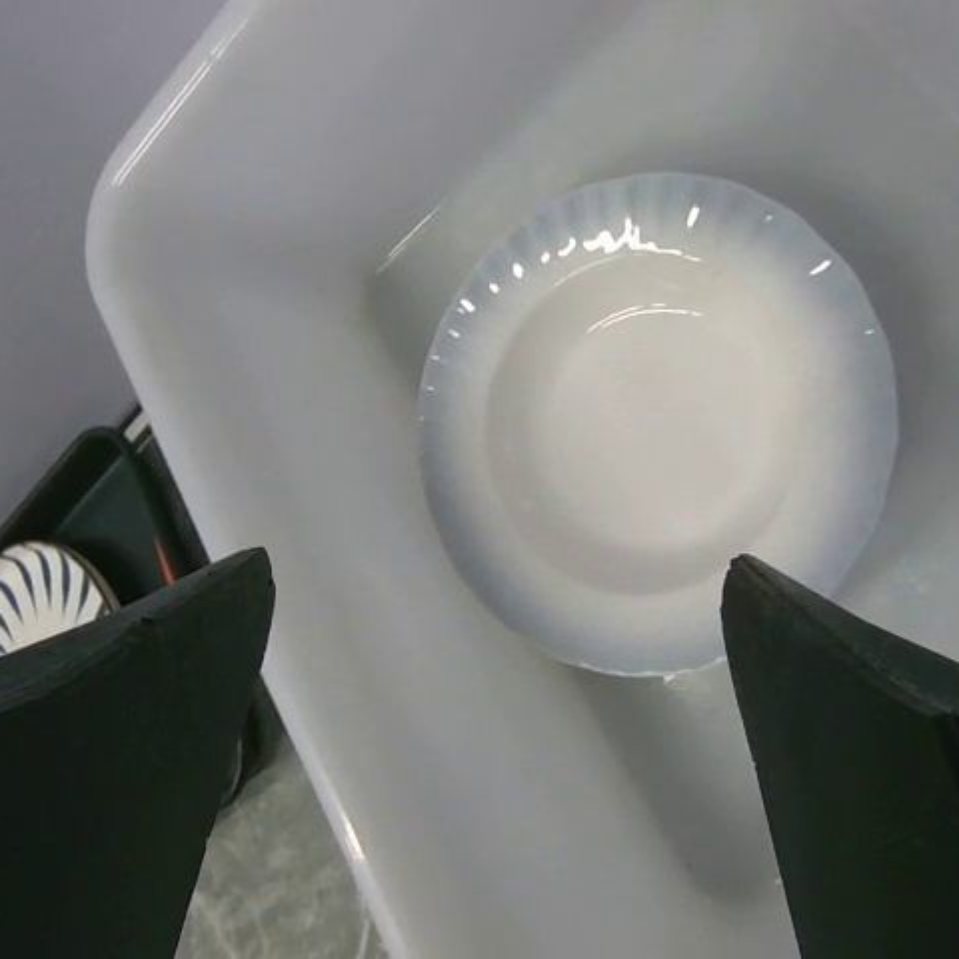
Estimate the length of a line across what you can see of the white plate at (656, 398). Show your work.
Physical span ~ 18.0 cm
Edge pixels: (445, 547), (862, 293)
Apparent span = sqrt((862 - 445)**2 + (547 - 293)**2) = 488 px
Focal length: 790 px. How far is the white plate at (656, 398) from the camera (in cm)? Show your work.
Depth = focal length * physical span / apparent span = 790 * 18.0 / 488 = 29.1 cm
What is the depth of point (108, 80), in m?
0.313
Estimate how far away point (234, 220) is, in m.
0.328
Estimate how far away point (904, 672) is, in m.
0.088
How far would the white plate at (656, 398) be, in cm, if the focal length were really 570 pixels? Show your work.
Depth = focal length * physical span / apparent span = 570 * 18.0 / 488 = 21.0 cm
